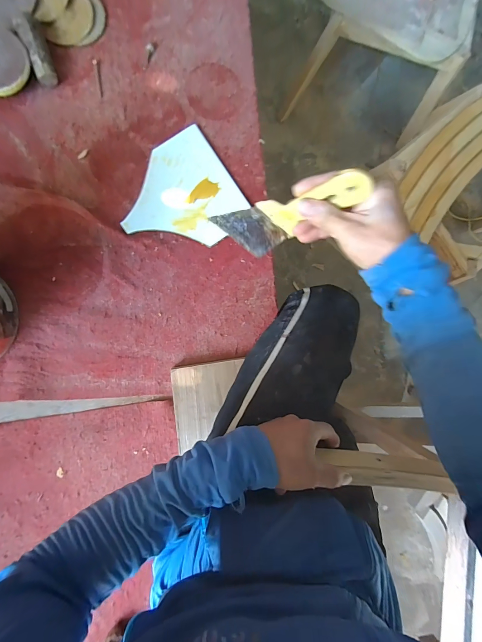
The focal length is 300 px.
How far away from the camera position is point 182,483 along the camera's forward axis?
299 mm

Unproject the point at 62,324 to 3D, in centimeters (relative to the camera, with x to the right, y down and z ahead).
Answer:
(-29.3, 0.6, 48.7)

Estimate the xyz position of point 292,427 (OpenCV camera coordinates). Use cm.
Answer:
(6.0, 12.4, 34.6)

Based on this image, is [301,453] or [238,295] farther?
[238,295]

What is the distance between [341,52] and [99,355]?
63.19 inches

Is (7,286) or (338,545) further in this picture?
(7,286)

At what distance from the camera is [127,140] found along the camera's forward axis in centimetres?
50.2

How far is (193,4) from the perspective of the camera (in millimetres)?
516

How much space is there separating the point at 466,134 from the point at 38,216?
1159mm

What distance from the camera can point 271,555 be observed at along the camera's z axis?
312 millimetres

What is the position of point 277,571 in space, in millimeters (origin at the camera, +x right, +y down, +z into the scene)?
(37, 255, 302)

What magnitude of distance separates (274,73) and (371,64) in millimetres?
461

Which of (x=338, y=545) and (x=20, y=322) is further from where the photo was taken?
(x=20, y=322)

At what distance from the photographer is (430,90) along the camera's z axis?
1.066 m

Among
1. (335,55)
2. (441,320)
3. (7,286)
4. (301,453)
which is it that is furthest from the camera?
(335,55)

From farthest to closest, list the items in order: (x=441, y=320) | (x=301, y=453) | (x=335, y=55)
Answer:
(x=335, y=55) > (x=301, y=453) > (x=441, y=320)

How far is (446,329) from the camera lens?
28.4 centimetres

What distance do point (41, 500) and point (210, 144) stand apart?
0.655 m

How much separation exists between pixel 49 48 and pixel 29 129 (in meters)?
0.139

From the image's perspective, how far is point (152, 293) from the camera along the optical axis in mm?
506

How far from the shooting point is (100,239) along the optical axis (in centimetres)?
49.3

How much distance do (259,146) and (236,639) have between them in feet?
2.016

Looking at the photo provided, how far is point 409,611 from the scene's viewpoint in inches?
50.46
